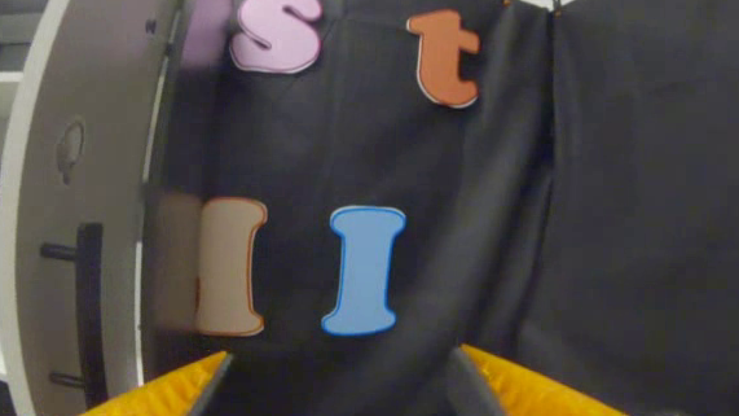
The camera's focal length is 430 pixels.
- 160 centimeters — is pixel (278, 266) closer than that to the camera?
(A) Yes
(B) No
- A
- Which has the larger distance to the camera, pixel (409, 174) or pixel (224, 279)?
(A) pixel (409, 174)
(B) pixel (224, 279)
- A
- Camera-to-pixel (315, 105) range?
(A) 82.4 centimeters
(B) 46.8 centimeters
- A
